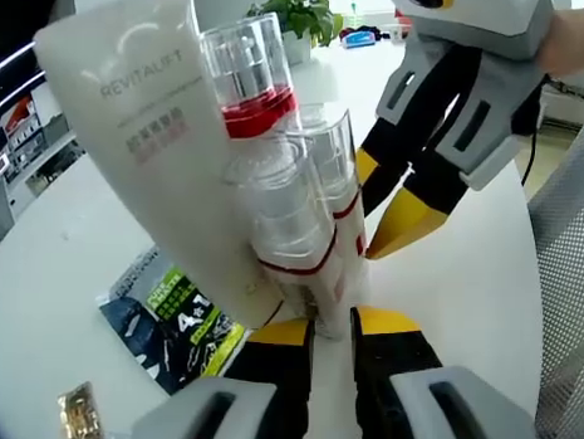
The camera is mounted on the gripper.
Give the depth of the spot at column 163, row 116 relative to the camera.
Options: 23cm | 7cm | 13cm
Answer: 7cm
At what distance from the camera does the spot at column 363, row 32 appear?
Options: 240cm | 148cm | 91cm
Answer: 91cm
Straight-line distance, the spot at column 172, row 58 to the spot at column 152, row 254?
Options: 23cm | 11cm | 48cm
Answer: 23cm
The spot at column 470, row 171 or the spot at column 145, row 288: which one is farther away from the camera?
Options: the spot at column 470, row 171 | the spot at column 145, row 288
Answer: the spot at column 145, row 288
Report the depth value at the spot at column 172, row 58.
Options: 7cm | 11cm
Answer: 7cm
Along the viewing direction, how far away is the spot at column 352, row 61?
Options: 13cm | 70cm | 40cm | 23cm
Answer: 70cm
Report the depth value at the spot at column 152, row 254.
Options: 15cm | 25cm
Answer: 25cm
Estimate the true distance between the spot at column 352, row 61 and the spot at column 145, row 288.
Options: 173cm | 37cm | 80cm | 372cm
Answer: 80cm
